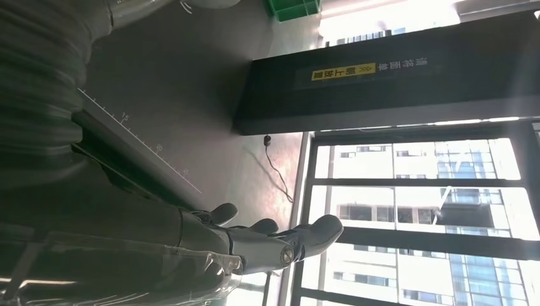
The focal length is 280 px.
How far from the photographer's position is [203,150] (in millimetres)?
354

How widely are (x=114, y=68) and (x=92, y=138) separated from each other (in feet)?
0.208

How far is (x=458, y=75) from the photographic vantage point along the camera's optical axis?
0.327 metres

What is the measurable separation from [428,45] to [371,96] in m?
0.111

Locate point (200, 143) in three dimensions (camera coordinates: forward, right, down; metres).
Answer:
(0.347, -0.087, -0.016)

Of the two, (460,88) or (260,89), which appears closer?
(460,88)

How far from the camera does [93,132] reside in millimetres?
224

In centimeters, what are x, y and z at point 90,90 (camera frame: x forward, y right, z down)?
(21.7, -14.2, -5.3)

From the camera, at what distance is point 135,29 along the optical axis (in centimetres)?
25.8

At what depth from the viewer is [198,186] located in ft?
1.125

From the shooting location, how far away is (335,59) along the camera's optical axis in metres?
0.408

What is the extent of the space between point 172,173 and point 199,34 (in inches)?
7.23

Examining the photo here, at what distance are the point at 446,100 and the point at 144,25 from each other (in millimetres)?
337

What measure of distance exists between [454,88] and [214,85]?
0.986 ft

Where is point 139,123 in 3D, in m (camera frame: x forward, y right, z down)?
(0.262, -0.124, -0.031)

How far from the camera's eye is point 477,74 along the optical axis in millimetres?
319

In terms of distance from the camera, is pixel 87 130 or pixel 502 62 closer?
pixel 87 130

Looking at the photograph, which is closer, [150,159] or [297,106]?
[150,159]

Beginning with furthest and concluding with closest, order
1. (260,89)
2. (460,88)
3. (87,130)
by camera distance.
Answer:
(260,89) > (460,88) > (87,130)

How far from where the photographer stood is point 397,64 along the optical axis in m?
0.366

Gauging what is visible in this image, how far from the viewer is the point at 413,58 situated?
36.2 cm

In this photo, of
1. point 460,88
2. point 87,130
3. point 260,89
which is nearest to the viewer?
point 87,130

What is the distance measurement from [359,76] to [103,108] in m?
0.310
